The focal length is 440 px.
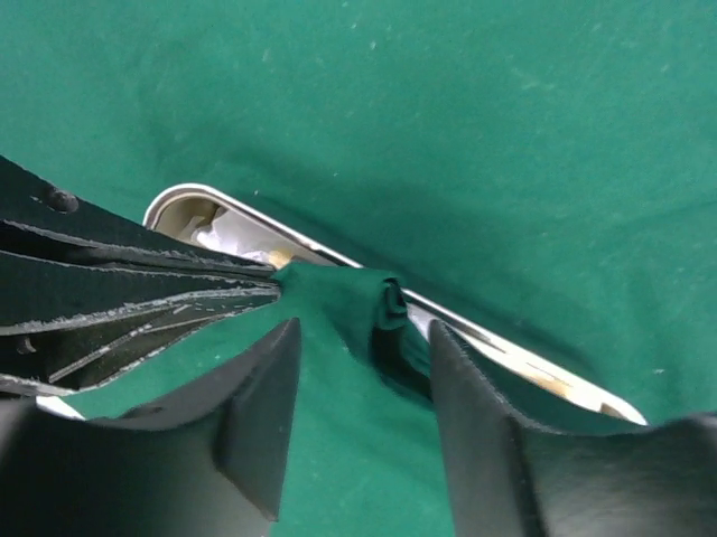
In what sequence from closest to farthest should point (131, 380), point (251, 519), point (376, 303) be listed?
1. point (251, 519)
2. point (376, 303)
3. point (131, 380)

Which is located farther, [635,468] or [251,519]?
[251,519]

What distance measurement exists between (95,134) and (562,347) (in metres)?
0.273

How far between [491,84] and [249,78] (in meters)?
0.115

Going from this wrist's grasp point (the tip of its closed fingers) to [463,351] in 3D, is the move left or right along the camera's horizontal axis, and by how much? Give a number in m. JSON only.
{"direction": "right", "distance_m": 0.025}

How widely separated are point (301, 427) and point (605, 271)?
15.6 centimetres

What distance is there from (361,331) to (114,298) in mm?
86

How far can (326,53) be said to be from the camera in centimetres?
20.1

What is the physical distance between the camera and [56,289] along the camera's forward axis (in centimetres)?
10.8

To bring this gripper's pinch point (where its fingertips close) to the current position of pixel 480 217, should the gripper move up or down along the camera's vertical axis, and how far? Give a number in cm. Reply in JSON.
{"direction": "up", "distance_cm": 4.4}

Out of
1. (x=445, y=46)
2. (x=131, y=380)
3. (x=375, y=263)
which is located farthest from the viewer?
(x=131, y=380)

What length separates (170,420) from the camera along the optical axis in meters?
0.064

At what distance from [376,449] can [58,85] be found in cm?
26.1

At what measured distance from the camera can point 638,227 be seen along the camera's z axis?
0.186m

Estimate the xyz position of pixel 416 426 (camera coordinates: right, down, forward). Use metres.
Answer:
(0.022, 0.067, 0.195)

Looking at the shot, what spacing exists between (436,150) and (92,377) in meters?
0.164

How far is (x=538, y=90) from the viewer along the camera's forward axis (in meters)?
0.182

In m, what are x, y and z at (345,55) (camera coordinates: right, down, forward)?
(-0.010, -0.100, 0.199)

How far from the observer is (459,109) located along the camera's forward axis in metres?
0.192

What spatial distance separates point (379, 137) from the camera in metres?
0.205

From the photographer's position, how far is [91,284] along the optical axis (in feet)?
0.380

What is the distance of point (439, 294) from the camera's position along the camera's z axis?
0.711 ft

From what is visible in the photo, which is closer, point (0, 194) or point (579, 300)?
point (0, 194)

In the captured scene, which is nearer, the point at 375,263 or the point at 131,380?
the point at 375,263

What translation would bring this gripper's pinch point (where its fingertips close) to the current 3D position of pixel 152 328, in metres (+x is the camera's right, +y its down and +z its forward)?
(-0.073, 0.001, 0.003)

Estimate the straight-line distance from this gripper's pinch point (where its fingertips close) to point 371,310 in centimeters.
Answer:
1.8

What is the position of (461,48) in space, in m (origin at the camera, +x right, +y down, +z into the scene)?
(0.040, -0.097, 0.186)
